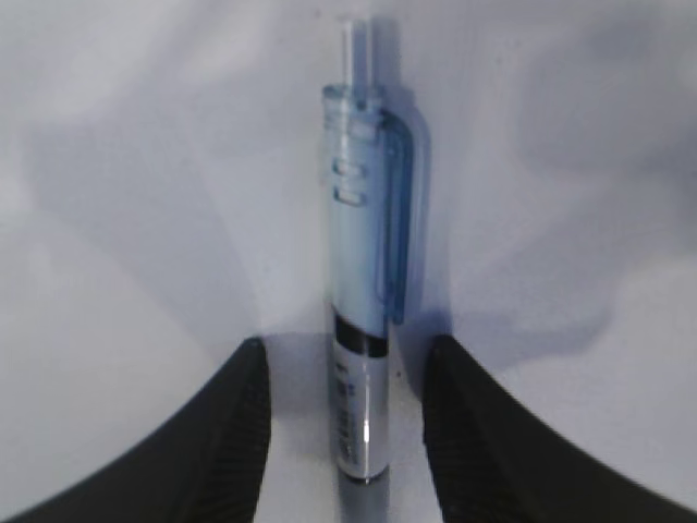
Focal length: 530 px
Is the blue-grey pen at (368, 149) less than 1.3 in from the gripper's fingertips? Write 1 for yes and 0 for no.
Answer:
0
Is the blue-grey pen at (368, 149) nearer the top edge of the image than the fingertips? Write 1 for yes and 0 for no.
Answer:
1
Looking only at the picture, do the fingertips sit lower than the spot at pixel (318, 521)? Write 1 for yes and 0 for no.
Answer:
0
